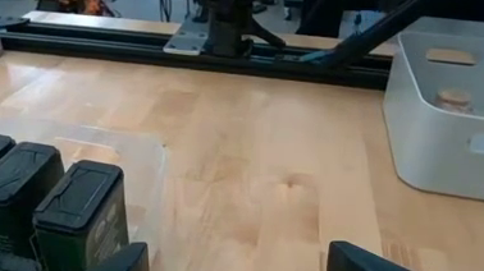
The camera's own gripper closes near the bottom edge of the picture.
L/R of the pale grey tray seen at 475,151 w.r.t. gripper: right
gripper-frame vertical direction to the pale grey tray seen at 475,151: down
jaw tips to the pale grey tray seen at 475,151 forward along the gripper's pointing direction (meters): 0.224
